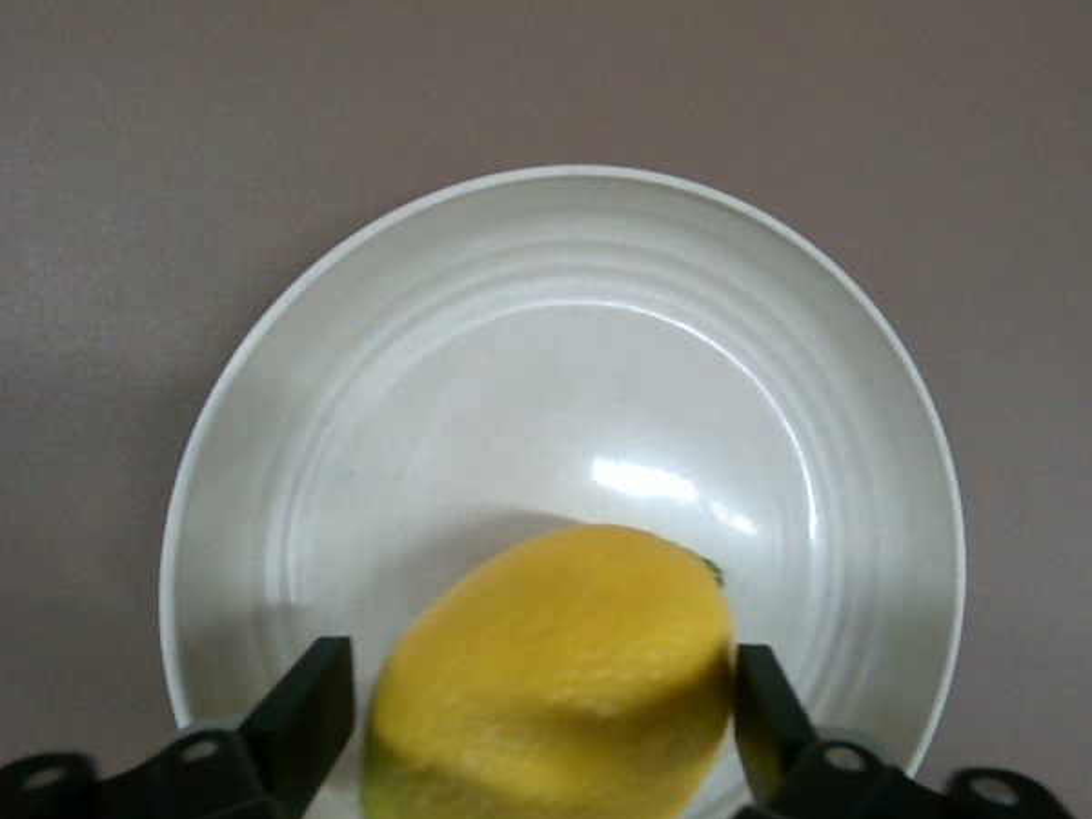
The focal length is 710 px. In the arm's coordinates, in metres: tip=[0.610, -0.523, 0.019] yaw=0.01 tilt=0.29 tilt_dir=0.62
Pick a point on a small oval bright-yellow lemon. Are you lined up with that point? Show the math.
Small oval bright-yellow lemon: pixel (556, 687)
Going straight down, the gripper lands at: (543, 682)
Offset right in the image ~ -0.004 m
Offset up in the image ~ 0.010 m
Image right, in the arm's axes = (cos(yaw), sin(yaw)) = (cos(0.01), sin(0.01)) = (1.000, 0.010)
Image up, in the arm's axes = (-sin(yaw), cos(yaw)) = (-0.010, 1.000)
Move = offset right * image right + offset up * image up = -0.004 * (1.000, 0.010) + 0.010 * (-0.010, 1.000) = (-0.004, 0.010) m
Target = tip + move = (0.610, -0.523) + (-0.004, 0.010) = (0.606, -0.513) m
Distance to move = sqrt((-0.004)**2 + 0.010**2) = 0.011 m
Lined up (within 0.02 m)? 0.011 < 0.02, so yes
